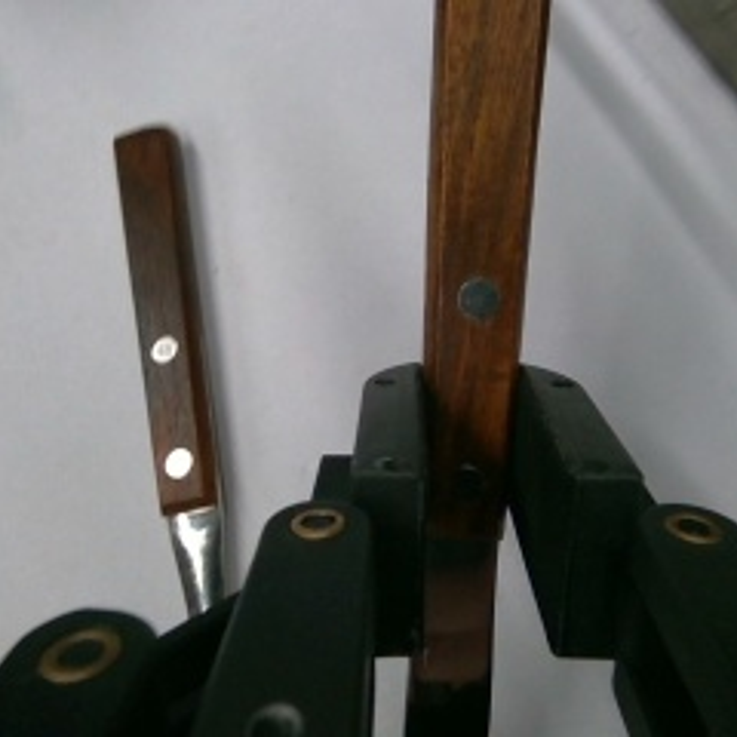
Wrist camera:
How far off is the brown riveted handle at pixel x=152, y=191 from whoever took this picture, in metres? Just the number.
0.163
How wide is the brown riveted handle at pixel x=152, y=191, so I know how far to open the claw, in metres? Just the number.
0.014
